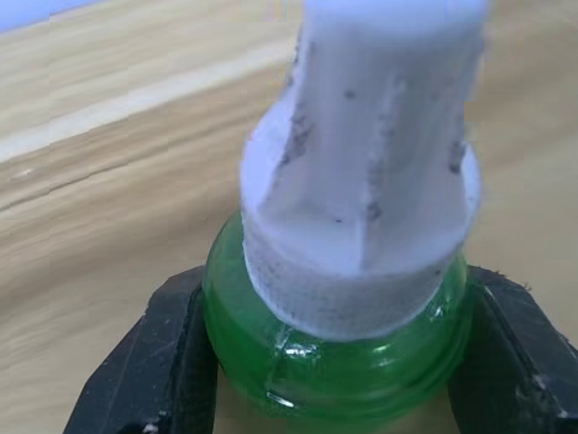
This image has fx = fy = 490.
From the lens, the spot at pixel 209,329 is about 2.9 in away.
For the spot at pixel 292,408 versus the spot at pixel 15,396, the deeper object is the spot at pixel 15,396.
Seen from the camera, the spot at pixel 566,38 lies further off than the spot at pixel 20,301 by about 1.5 in.
The spot at pixel 15,396 and the spot at pixel 525,334 are 3.8 in apart.
